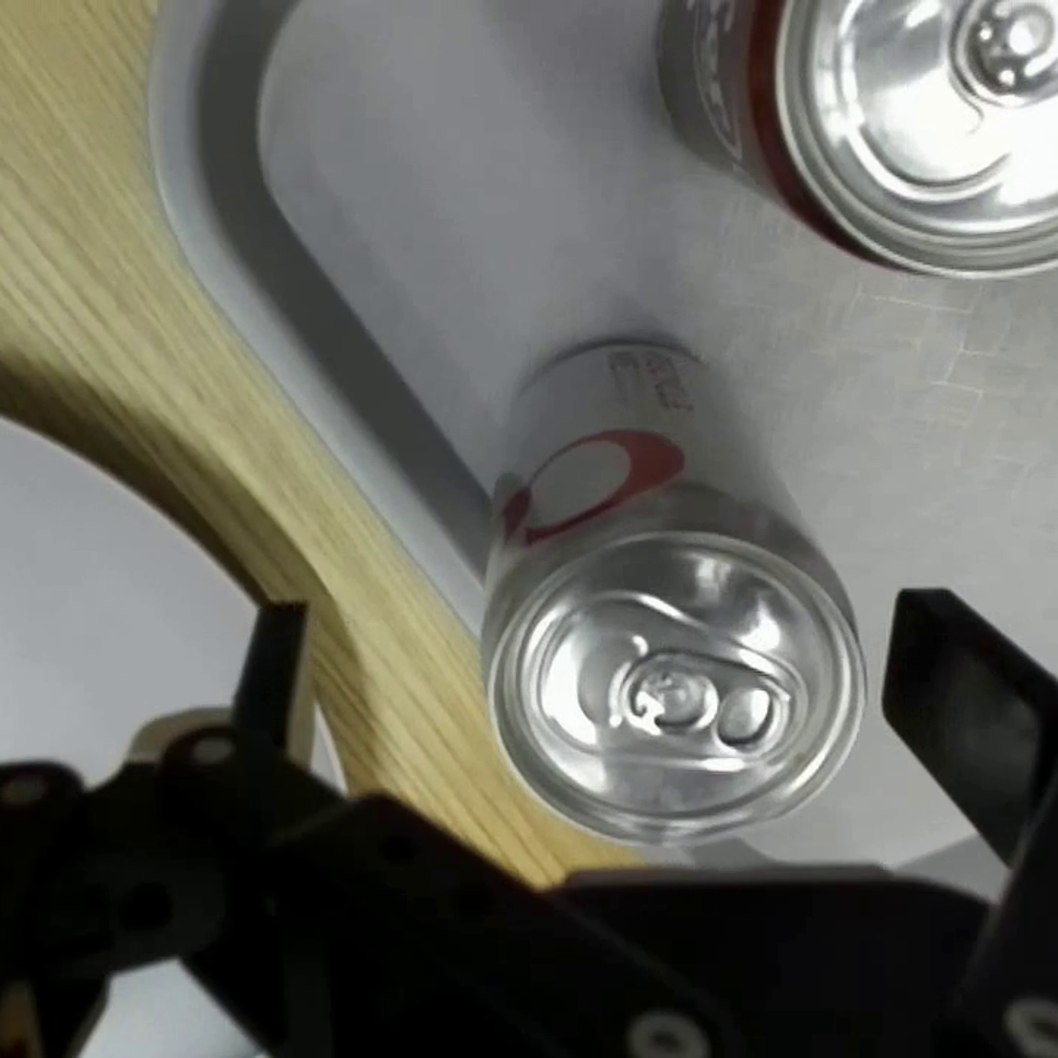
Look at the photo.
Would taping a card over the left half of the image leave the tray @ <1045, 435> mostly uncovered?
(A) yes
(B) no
A
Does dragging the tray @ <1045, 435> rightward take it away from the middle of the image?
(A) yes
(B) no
A
